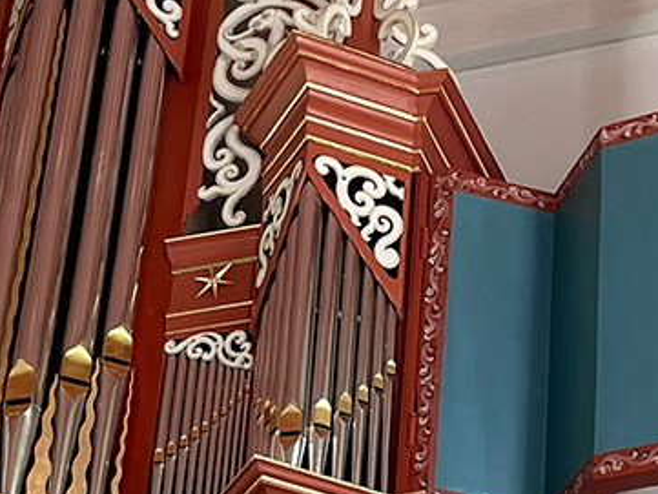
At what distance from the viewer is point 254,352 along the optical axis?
23.3ft

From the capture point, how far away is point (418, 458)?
6.77 m

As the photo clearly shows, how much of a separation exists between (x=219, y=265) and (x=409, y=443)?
0.99 m

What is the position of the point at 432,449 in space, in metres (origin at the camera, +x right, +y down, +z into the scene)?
(0.30, 0.59, 6.81)

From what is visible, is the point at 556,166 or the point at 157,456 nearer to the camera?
the point at 157,456

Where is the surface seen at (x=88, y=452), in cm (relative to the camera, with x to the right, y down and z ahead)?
(-72, 62, 693)

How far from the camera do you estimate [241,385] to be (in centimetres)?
706

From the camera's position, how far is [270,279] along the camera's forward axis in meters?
7.15

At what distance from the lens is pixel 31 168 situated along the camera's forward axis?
302 inches

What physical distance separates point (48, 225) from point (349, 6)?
1.27 metres

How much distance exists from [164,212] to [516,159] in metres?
1.58

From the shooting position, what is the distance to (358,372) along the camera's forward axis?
689 cm

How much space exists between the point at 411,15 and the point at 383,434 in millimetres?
1643

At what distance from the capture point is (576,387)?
22.9ft

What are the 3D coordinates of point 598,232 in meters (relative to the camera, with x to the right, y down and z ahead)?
(0.82, -0.04, 7.18)

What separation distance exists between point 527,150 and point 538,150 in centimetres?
4

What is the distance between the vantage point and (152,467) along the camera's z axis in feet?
22.9

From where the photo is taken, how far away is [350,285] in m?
7.06

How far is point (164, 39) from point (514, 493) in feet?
7.00
